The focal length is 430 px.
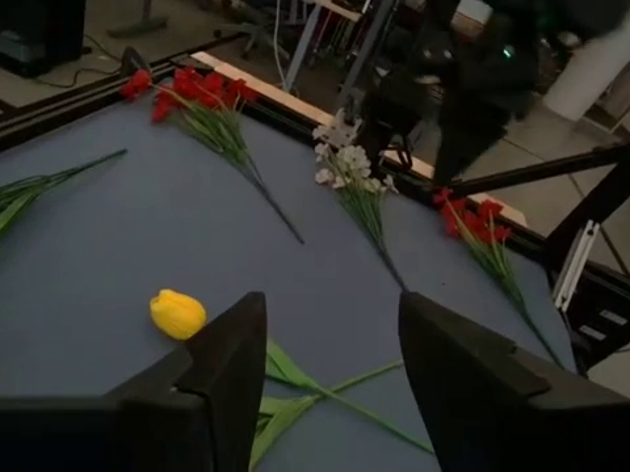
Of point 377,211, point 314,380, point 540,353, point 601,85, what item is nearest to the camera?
point 314,380

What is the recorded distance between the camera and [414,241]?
628 millimetres

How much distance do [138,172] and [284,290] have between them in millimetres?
230

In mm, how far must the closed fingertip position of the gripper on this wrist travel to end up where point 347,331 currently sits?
344

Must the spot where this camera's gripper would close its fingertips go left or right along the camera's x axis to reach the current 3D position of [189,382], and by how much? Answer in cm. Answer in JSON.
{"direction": "left", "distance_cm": 2.4}

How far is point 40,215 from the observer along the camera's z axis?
15.49 inches

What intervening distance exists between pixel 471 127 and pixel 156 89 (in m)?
0.499

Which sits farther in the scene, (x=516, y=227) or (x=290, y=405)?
(x=516, y=227)

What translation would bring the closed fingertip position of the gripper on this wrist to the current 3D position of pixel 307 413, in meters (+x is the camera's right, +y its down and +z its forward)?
(-0.012, 0.128, 0.243)

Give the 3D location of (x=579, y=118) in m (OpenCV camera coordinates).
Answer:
(3.285, -1.461, 5.399)

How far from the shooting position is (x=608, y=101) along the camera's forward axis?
5.172 meters

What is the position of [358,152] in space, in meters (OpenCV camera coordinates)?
(0.067, -0.129, 0.662)

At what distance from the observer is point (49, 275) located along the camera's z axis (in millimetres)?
350

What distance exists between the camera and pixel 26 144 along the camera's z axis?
0.462 m

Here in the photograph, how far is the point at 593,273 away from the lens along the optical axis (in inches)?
29.58

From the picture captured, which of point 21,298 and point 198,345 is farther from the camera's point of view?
point 21,298

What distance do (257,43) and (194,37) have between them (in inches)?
20.50

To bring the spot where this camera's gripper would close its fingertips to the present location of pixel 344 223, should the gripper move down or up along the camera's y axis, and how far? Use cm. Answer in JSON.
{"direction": "up", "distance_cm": 3.7}

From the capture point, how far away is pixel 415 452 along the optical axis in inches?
14.41

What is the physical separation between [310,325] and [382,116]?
1.322ft

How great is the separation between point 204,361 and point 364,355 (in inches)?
14.88

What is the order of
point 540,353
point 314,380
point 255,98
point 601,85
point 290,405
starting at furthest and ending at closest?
point 601,85 > point 255,98 > point 540,353 > point 314,380 > point 290,405

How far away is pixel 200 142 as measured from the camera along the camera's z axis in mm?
605

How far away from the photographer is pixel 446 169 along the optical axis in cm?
43.0

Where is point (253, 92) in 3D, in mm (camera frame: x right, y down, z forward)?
(-109, -256, 754)

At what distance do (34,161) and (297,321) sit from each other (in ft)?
1.092
